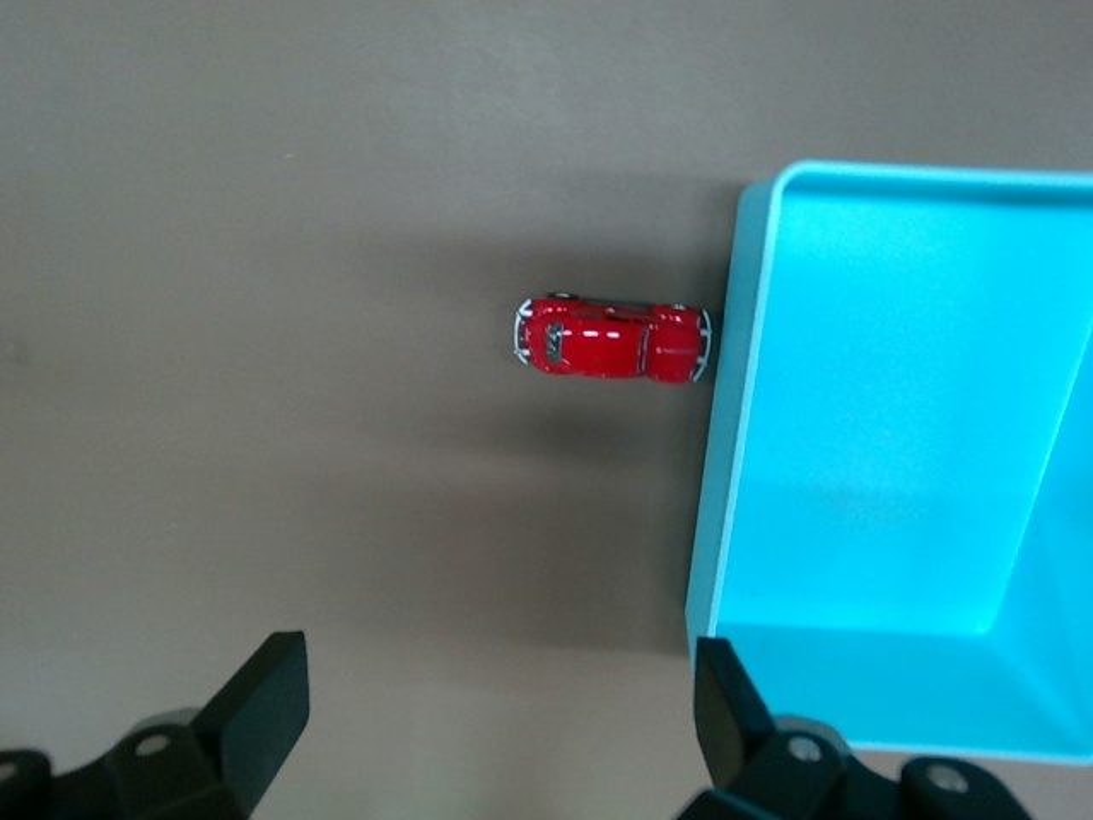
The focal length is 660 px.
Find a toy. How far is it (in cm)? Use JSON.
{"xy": [613, 339], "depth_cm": 37.1}
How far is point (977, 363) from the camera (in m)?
0.405
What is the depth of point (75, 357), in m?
0.425
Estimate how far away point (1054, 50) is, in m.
0.348
